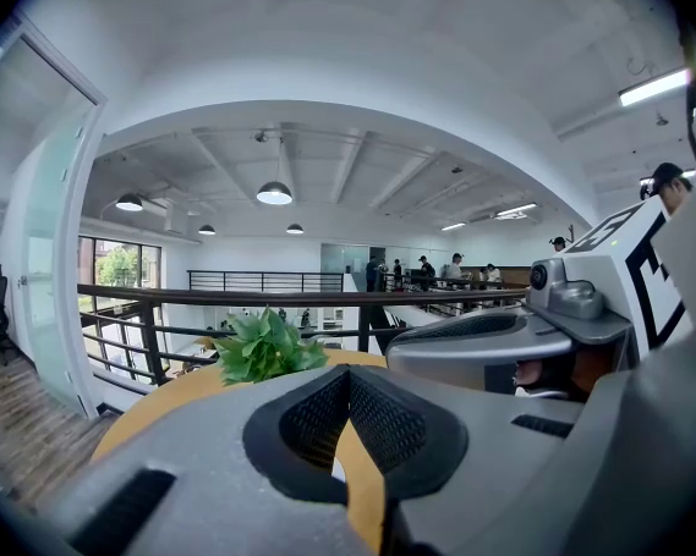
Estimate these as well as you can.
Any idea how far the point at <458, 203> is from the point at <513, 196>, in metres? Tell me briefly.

From the point at <458, 203> to the point at <513, 196> it is 1.683 m.

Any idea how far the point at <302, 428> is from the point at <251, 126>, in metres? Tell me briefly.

From the point at <302, 428> to the point at <251, 126> it is 3.136 m.

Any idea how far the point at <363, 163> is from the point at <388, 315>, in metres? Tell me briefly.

From the point at <363, 163> to the point at <388, 315> it is 4.878 m.

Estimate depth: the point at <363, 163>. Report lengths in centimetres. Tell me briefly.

The range from the camera to the point at <363, 163> is 377.4 cm.

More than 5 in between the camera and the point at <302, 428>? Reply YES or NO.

NO

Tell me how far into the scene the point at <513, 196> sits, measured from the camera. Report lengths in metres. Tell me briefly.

From where the picture was taken, the point at <513, 196> is about 3.858 m away.

